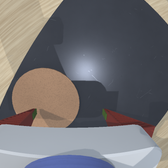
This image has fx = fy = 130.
measured depth of point (1, 72): 16.6 cm
the coaster at (47, 97) observed depth: 17.7 cm
point (13, 46) depth estimate: 16.0 cm
distance from point (85, 70) to the coaster at (47, 97): 6.7 cm
point (34, 9) z-depth: 15.1 cm
point (11, 14) distance from viewpoint: 14.8 cm
point (11, 14)–point (34, 9) distance: 3.6 cm
range to point (85, 70): 17.8 cm
